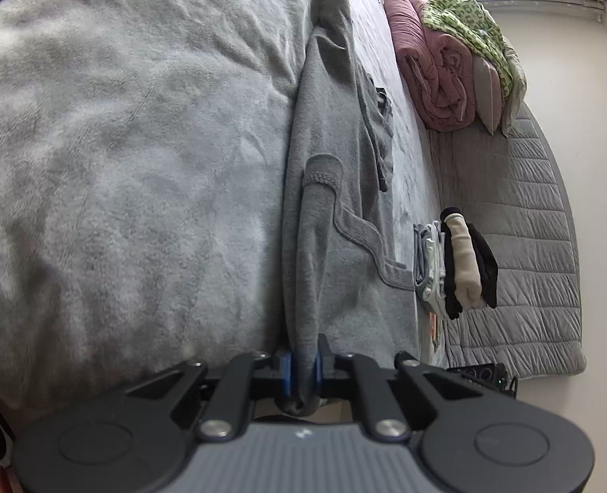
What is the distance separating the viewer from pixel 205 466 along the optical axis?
4.3cm

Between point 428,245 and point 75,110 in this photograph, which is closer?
point 75,110

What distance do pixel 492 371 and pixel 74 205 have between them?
16.56 inches

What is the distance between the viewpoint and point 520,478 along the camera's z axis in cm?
3.2

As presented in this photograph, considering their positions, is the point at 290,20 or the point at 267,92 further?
the point at 290,20

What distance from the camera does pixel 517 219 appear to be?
0.974 m

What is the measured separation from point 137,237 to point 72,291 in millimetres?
29

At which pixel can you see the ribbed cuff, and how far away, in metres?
(321, 173), 0.163 metres

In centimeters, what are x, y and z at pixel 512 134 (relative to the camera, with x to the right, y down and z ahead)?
(102.0, -57.5, 113.3)

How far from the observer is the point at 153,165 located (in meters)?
0.094

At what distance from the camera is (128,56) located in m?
0.082

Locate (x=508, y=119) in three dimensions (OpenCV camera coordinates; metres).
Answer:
(0.937, -0.610, 1.052)

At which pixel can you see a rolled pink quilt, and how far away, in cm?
(434, 69), 92.3 cm

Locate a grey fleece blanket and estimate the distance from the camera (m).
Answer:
(127, 169), 0.084 m

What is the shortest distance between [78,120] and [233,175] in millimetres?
75

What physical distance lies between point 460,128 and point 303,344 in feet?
4.649

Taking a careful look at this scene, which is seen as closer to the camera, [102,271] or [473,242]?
[102,271]

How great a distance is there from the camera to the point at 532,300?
85.0 centimetres

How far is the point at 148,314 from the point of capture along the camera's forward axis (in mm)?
86

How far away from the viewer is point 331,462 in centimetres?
4.6

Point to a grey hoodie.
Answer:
(339, 197)
